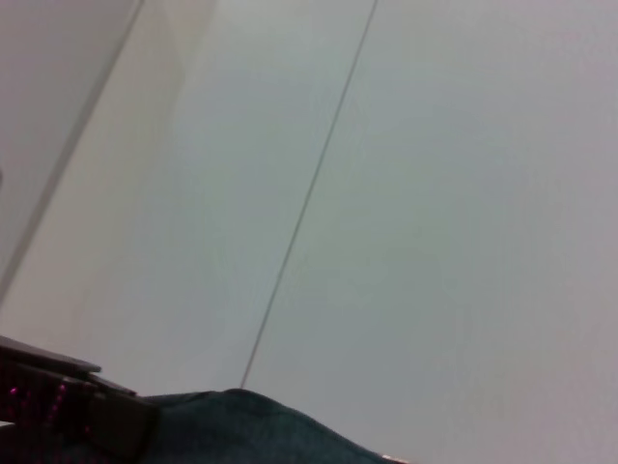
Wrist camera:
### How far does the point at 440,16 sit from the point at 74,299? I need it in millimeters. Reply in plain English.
~598 mm

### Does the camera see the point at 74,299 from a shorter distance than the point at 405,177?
No.

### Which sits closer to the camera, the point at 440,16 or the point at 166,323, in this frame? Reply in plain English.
Closer: the point at 440,16

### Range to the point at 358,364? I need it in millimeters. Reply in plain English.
Around 495 mm.

